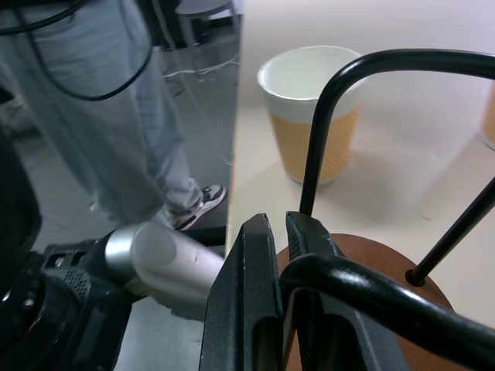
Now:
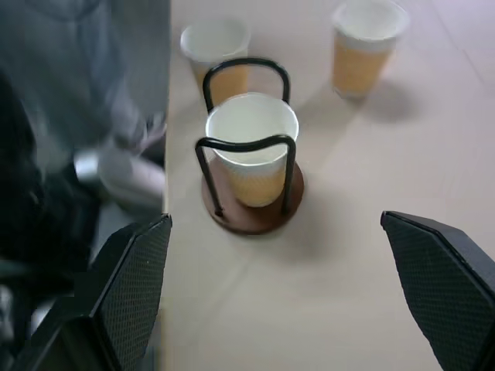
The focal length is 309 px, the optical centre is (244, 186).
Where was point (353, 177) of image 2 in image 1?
out of view
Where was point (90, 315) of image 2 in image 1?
on the gripper
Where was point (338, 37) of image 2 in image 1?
out of view
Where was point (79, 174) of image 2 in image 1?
[108, 256]
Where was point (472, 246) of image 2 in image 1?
on the gripper
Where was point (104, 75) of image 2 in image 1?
[161, 143]
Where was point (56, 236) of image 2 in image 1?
[50, 356]
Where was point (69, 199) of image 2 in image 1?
[84, 296]
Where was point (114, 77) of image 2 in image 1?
[172, 145]
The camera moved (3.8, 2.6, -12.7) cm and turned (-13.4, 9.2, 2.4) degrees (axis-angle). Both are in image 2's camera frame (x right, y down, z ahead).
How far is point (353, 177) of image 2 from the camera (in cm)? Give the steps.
Match in image 1: out of view, so can't triangulate
Depth ≈ 31.9 cm
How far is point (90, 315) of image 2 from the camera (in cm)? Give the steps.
Match in image 1: it moves with the camera, so can't triangulate
Depth ≈ 5.6 cm
